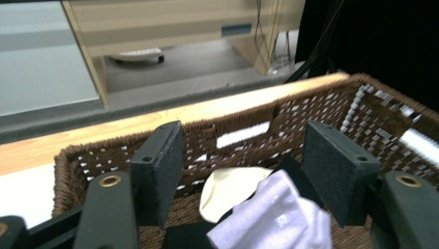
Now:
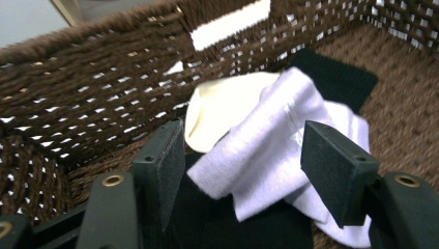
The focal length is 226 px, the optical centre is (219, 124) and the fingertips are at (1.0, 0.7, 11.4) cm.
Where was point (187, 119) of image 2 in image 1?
[203, 195]
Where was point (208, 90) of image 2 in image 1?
[220, 175]
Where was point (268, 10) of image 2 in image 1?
[267, 128]
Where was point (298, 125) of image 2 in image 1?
[280, 212]
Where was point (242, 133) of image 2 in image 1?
[245, 212]
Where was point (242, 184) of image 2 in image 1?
[242, 247]
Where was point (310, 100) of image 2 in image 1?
[288, 196]
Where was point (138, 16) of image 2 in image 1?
[190, 128]
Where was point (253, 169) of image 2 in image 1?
[249, 238]
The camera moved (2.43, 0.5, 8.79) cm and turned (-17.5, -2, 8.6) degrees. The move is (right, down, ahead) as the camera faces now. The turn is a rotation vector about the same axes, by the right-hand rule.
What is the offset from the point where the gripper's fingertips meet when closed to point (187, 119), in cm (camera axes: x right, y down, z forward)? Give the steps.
In image 1: (203, 195)
Lens distortion: small
With the camera's turn undone = (203, 195) rotated by (17.5, 2, -8.6) degrees = (217, 125)
Shift in x = 217 − 187 = 30 px
Pixels from centre = 217 − 219 = -2 px
Depth = (focal length × move right − pixels from centre × move ahead) / shift = (226 × 2.43 − (-2) × 8.79) / 30 = (549.18 − (-17.58)) / 30 = 566.76 / 30 = 18.9 cm
Right of the camera = (x − centre x) × depth / focal length = (187 − 219) × 18.9 / 226 = -2.7 cm
Down from the camera = (y − centre y) × depth / focal length = (119 − 124) × 18.9 / 226 = -0.4 cm
From the fingertips = (right, down, depth) − fingertips = (-2.7, -0.4, 18.9) − (1.0, 0.7, 11.4) = (-3.7, -1.1, 7.5) cm
Is that point where the fingertips would close? no
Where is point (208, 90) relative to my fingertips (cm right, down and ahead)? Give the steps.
In image 1: (220, 175)
Lens distortion: small
With the camera's turn undone = (220, 175) rotated by (17.5, 2, -8.6) degrees = (230, 104)
Shift in x = 230 − 208 = 22 px
Pixels from centre = 230 − 219 = 11 px
Depth = (focal length × move right − pixels from centre × move ahead) / shift = (226 × 2.43 − 11 × 8.79) / 22 = (549.18 − 96.69) / 22 = 452.49 / 22 = 20.6 cm
Right of the camera = (x − centre x) × depth / focal length = (208 − 219) × 20.6 / 226 = -1.0 cm
Down from the camera = (y − centre y) × depth / focal length = (90 − 124) × 20.6 / 226 = -3.1 cm
From the fingertips = (right, down, depth) − fingertips = (-1.0, -3.1, 20.6) − (1.0, 0.7, 11.4) = (-2.0, -3.8, 9.2) cm
Is that point where the fingertips would close? no
